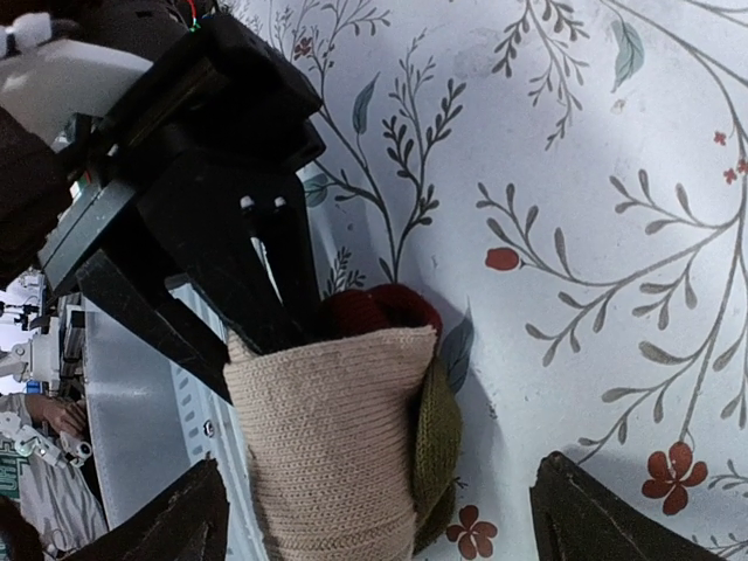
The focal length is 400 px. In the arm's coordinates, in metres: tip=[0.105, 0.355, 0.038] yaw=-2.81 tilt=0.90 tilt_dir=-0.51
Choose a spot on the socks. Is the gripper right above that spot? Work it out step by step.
Socks: at (331, 458)
Where the gripper would land: (381, 481)
Offset right in the picture ≈ -0.003 m
Offset up in the picture ≈ 0.010 m
Picture right, in the arm's axes = (cos(yaw), sin(yaw)) = (cos(-2.81), sin(-2.81)) = (-0.946, -0.326)
Picture up, in the arm's axes = (-sin(yaw), cos(yaw)) = (0.326, -0.946)
Move = offset right × picture right + offset up × picture up = -0.003 × (-0.946, -0.326) + 0.010 × (0.326, -0.946) = (0.006, -0.008) m
Target = tip + move = (0.105, 0.355) + (0.006, -0.008) = (0.111, 0.347) m
Length of the move = √(0.006² + (-0.008)²) = 0.010 m
Lined up (within 0.02 m)? 0.010 < 0.02, so yes
